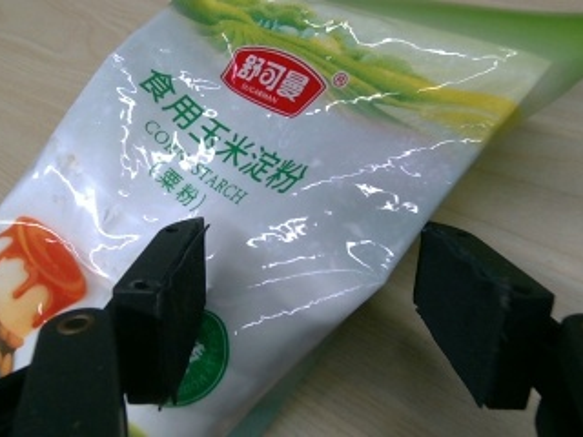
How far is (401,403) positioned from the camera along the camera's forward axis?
0.12 meters

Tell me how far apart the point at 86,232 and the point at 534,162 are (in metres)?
0.15

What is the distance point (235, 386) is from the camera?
0.10 meters

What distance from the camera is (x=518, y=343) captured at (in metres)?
0.07

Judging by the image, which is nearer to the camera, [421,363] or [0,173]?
[421,363]

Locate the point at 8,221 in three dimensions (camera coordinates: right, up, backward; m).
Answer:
(-0.092, -0.001, -0.124)

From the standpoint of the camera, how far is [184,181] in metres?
0.12

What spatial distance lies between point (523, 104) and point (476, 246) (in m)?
0.05

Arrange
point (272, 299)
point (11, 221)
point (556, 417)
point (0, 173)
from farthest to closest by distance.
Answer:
point (0, 173) > point (11, 221) > point (272, 299) > point (556, 417)

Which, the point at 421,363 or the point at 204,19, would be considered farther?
the point at 204,19

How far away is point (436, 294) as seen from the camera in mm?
89

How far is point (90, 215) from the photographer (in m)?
0.12

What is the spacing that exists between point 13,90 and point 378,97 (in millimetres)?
220

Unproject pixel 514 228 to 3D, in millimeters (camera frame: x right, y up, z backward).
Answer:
(72, -3, -130)

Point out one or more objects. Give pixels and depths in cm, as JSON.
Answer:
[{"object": "corn starch bag", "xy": [252, 153], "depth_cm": 12.0}]

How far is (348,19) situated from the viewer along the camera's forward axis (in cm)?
12.4

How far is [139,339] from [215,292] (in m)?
0.03

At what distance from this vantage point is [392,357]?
124 millimetres
